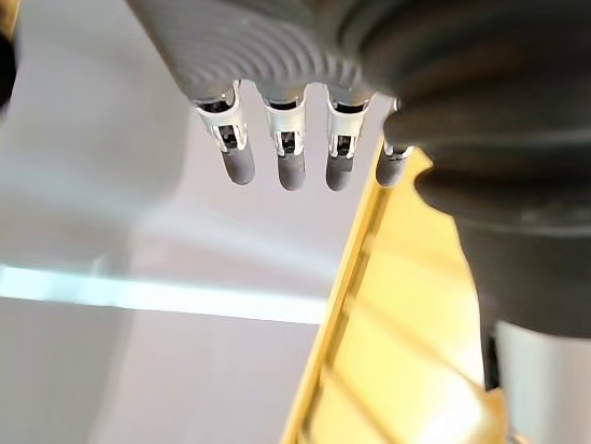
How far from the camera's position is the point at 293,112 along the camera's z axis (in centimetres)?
13.3

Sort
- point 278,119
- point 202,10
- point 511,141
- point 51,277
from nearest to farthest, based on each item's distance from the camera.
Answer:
point 511,141 < point 202,10 < point 278,119 < point 51,277

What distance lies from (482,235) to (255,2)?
60mm

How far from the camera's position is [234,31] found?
0.247 ft

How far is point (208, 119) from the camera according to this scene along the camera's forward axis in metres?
0.135

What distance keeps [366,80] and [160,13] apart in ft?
0.145

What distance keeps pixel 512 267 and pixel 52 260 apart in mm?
912

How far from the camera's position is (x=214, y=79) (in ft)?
0.309

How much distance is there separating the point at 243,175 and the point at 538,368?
155 mm

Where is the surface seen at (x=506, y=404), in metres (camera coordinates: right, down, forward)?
(0.041, 0.036, 0.059)

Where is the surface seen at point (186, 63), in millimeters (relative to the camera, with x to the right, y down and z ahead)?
(-27, -40, 88)

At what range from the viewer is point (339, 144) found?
15.0cm

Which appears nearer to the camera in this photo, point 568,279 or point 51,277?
point 568,279

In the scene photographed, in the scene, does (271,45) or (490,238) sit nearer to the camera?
(490,238)

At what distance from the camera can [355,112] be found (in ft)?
0.427

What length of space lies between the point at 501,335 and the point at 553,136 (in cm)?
3.7

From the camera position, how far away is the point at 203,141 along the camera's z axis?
2.771ft

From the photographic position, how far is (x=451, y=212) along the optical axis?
59 millimetres

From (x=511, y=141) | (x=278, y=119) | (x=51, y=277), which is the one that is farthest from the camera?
(x=51, y=277)

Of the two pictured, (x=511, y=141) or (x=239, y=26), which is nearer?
(x=511, y=141)

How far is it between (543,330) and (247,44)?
8.6cm

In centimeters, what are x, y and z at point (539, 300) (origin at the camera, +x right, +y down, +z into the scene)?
(4.4, 1.4, 5.4)

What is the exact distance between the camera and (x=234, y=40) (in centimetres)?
7.8
